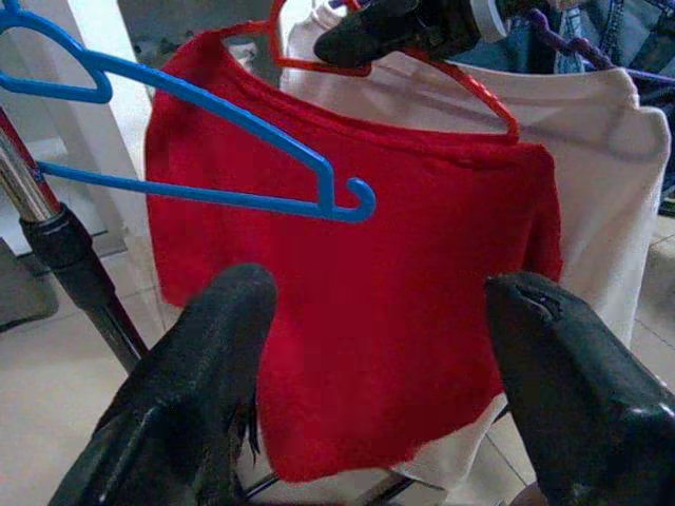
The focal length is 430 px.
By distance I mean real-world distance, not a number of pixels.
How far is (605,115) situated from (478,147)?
96mm

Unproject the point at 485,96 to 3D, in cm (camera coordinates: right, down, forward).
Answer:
(10.1, -10.8, 29.9)

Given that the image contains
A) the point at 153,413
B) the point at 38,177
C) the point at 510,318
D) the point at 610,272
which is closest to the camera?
the point at 153,413

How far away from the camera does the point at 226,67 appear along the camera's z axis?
1.120 feet

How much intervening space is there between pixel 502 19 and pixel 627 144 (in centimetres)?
14.2

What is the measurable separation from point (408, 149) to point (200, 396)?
11.36 inches

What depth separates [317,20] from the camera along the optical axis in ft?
1.252

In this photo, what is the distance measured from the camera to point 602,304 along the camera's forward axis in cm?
35.5

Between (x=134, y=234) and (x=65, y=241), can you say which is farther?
(x=134, y=234)

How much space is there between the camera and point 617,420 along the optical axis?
0.059 meters

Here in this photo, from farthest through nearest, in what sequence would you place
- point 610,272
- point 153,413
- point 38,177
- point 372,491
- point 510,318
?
point 372,491 → point 610,272 → point 38,177 → point 510,318 → point 153,413

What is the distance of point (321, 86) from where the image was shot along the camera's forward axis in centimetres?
41.4

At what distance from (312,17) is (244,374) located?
0.381 m

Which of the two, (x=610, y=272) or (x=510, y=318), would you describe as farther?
(x=610, y=272)

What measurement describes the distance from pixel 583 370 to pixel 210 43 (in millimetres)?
353

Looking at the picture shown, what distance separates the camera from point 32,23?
0.205 meters

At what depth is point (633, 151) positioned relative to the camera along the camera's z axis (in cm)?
30.4

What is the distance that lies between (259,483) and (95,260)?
0.700 meters

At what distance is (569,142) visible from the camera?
332mm

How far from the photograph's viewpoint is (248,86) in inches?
13.44

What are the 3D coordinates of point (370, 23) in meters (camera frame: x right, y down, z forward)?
(0.018, -0.143, 0.268)

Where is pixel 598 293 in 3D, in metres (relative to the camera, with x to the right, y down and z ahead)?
(0.214, 0.035, 0.355)
